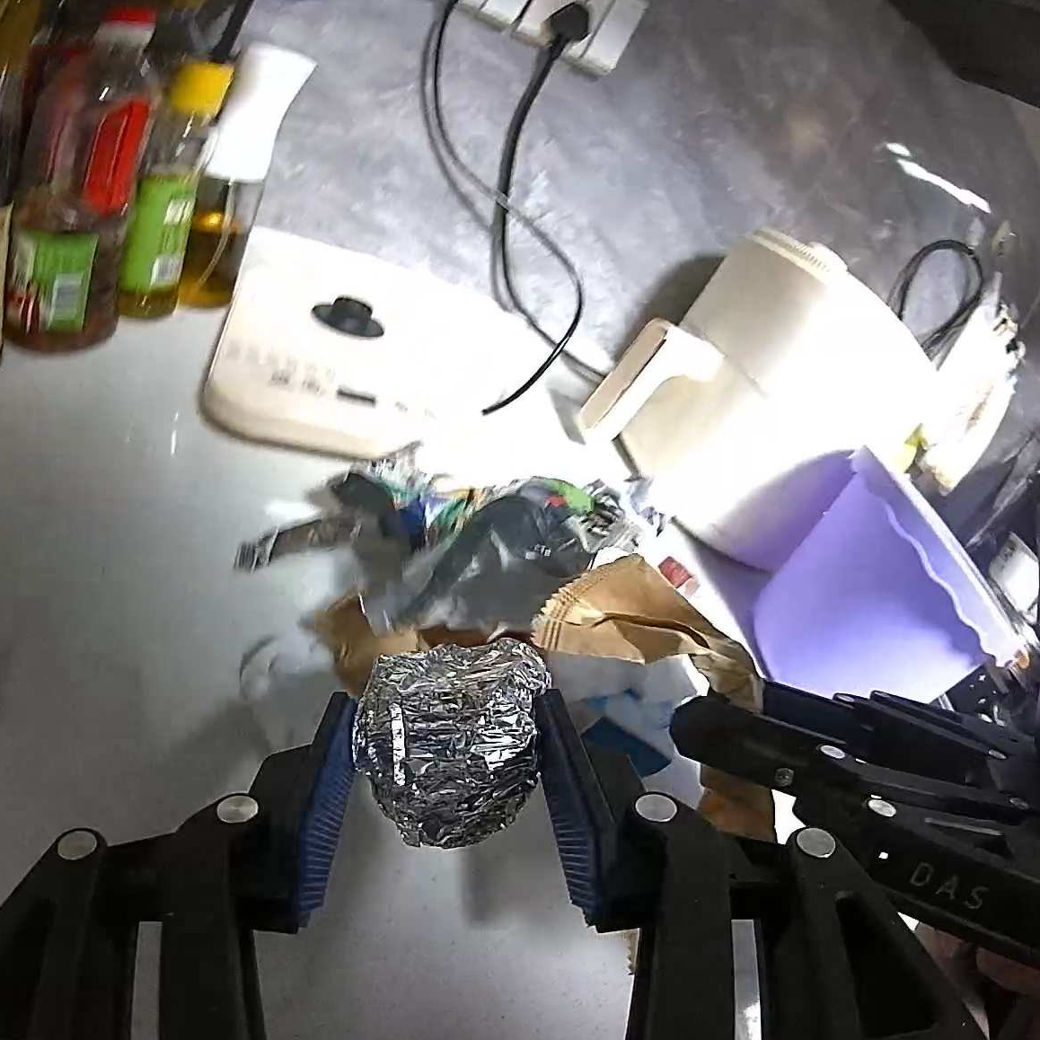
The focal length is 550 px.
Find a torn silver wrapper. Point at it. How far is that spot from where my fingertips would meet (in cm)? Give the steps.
Where the fingertips would meet: pixel (440, 713), depth ≈ 13.1 cm
Torn silver wrapper: pixel (445, 755), depth ≈ 10.5 cm
Forward = object depth − fingertip depth = 10.5 − 13.1 = -2.6 cm
Right of the fingertips ≈ 0.1 cm
Down from the fingertips ≈ 0.2 cm
Straight-line distance = √(forward² + right² + down²) = √((-2.6)² + 0.1² + 0.2²) = 2.6 cm
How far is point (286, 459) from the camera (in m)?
0.283
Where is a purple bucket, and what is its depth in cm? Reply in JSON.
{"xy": [880, 602], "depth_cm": 26.1}
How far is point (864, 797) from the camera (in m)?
0.087
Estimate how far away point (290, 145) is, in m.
0.336
